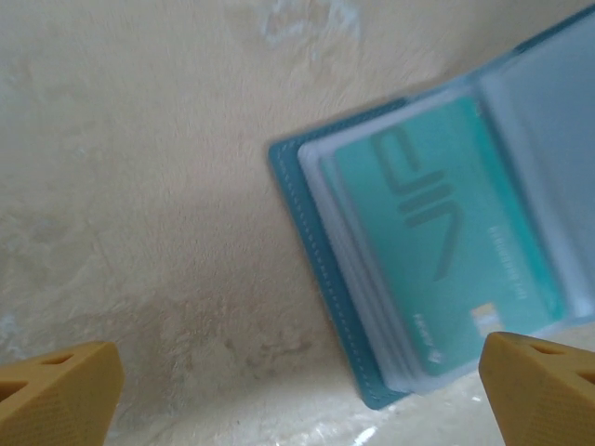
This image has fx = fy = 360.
The camera sees the credit card @ x=446, y=233 at a depth of 13 centimetres.
Relative to the camera, the card holder @ x=429, y=246 sits at a depth of 13 centimetres.
Relative to the camera, the point at x=202, y=168 sits at a depth of 13 centimetres.
The 3D distance between the point at x=202, y=168 and the point at x=329, y=353 comes to 8 centimetres.
Measured from the camera, the point at x=245, y=398 is 13 centimetres away.
The distance between the lens and the point at x=329, y=353 is 13 centimetres.
The depth of the point at x=388, y=358 is 13 centimetres.
